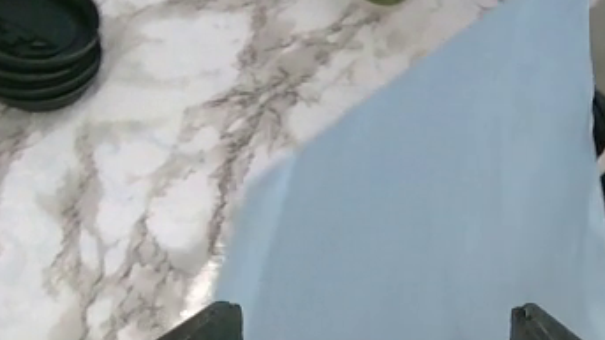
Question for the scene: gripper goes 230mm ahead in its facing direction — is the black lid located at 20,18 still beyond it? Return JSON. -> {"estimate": true}
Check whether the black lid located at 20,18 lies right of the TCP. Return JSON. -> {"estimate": false}
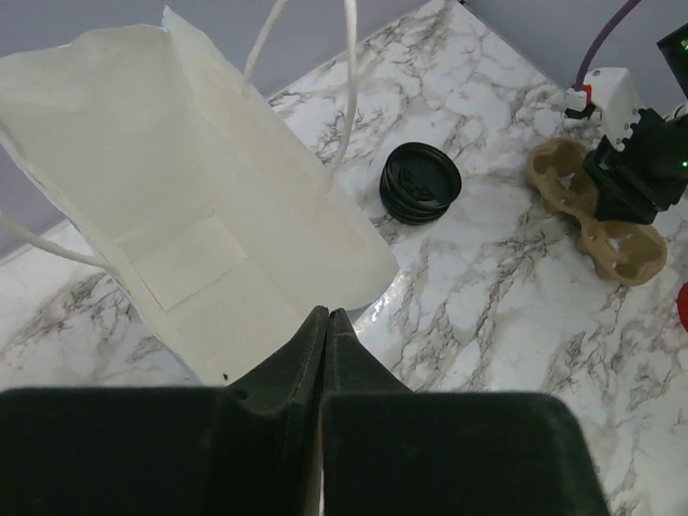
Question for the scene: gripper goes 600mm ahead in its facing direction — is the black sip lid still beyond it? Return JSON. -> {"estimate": false}
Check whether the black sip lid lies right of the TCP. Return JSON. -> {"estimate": true}
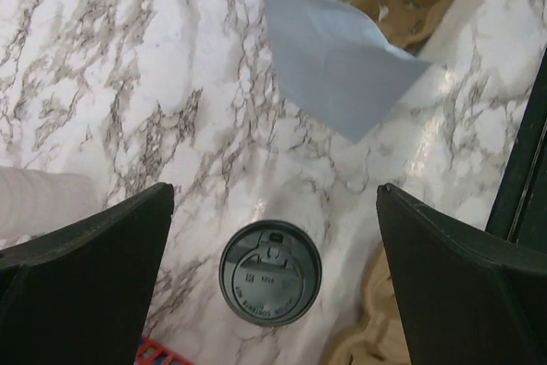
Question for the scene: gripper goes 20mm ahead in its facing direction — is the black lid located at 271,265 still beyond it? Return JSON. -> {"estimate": true}
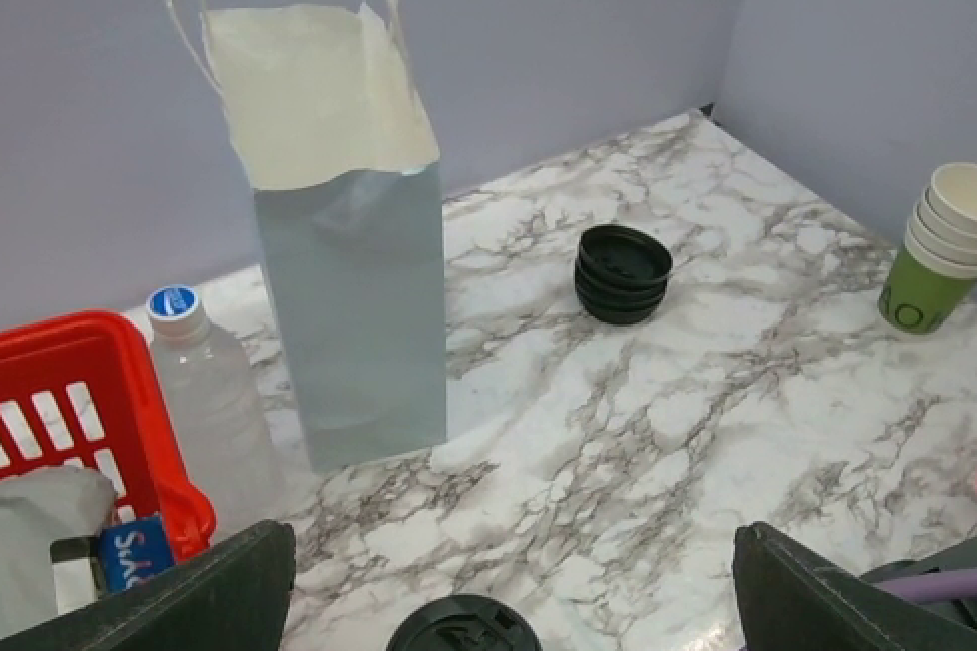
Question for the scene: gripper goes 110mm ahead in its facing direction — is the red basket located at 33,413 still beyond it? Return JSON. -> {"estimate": true}
